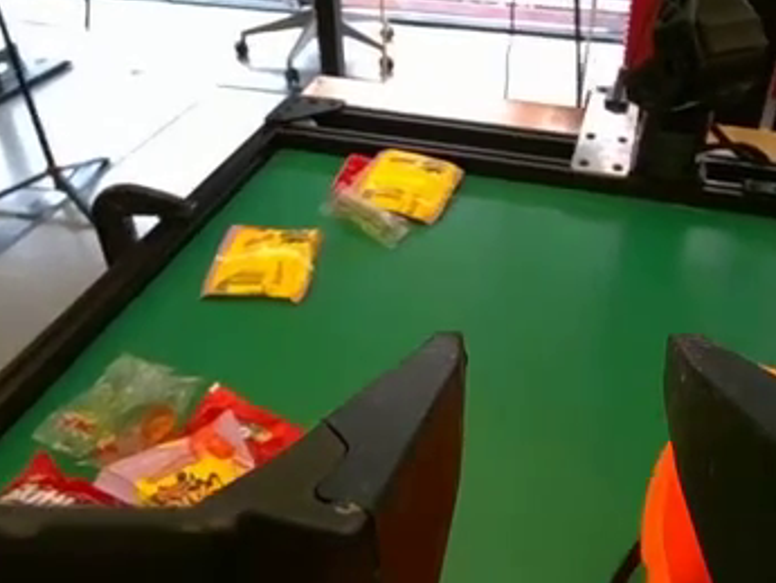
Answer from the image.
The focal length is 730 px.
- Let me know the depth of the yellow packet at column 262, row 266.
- 526 millimetres.
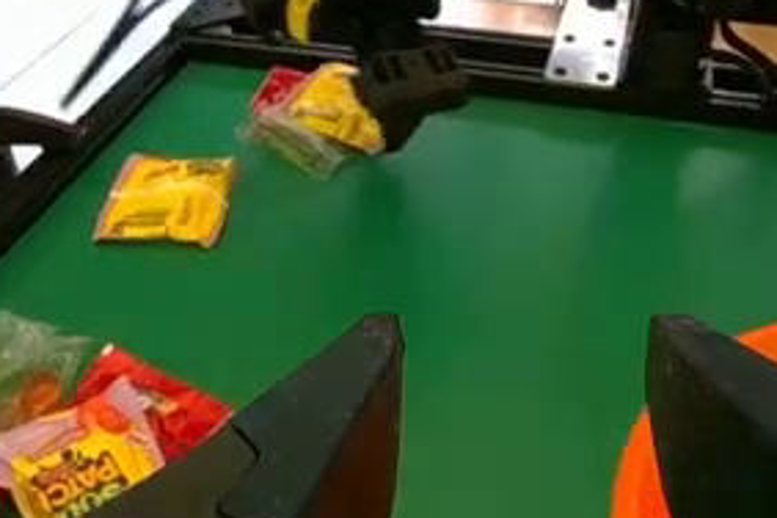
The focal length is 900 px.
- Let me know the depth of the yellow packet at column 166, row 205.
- 528 millimetres.
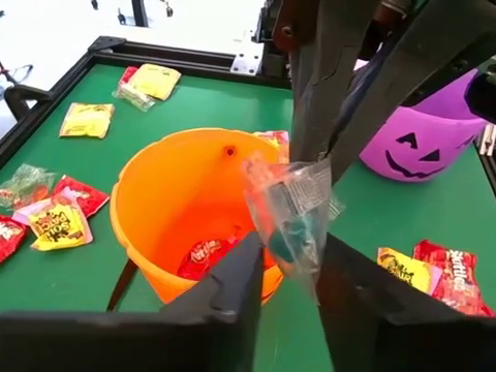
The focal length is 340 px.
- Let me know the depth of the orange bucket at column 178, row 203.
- 385 millimetres.
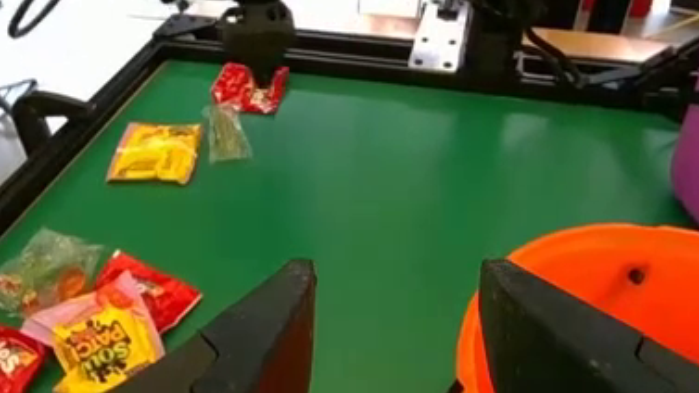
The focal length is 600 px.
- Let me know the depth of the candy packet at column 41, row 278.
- 410 millimetres.
